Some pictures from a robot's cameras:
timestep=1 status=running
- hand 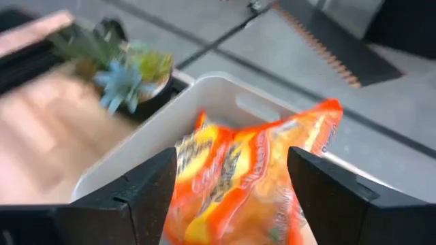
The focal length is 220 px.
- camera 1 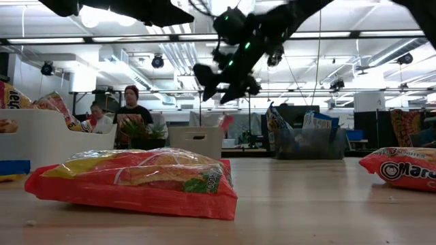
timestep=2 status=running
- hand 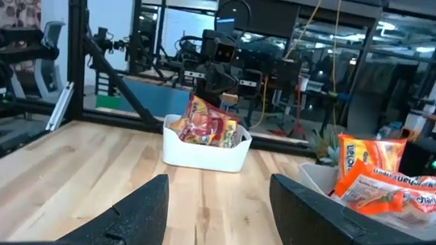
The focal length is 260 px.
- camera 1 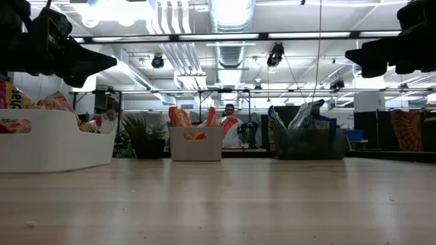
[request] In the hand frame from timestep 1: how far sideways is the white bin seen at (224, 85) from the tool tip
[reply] 0.2 centimetres left
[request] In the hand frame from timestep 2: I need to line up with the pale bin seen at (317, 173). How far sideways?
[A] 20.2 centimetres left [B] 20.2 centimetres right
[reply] [B] 20.2 centimetres right
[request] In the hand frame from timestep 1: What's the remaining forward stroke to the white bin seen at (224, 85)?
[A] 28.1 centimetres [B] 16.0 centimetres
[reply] [B] 16.0 centimetres
